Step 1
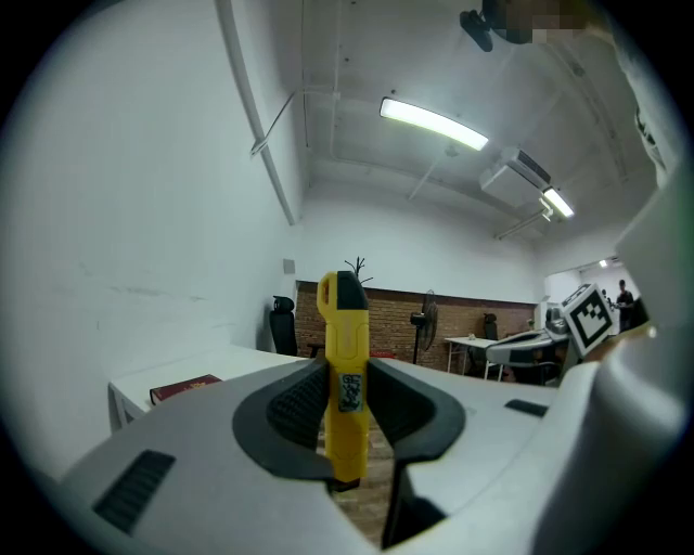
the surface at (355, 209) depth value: 8 feet
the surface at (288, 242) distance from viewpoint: 7 feet
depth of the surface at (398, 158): 7 feet
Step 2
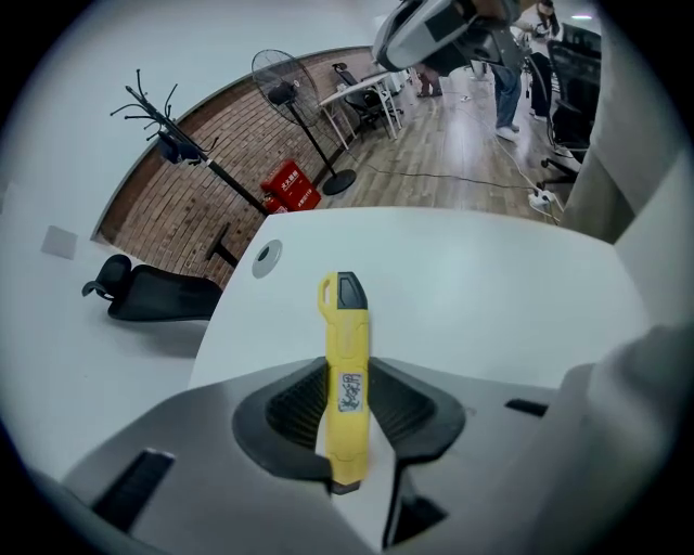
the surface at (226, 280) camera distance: 4 feet
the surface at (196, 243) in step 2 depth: 3 feet
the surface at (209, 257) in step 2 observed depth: 3 feet
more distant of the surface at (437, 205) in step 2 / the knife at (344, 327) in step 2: The surface at (437, 205) in step 2
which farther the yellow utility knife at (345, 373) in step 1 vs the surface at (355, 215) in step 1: The surface at (355, 215) in step 1
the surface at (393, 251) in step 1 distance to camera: 8 feet
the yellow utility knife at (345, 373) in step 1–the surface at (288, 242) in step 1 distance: 7 feet
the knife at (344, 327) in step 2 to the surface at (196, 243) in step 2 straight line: 5 feet
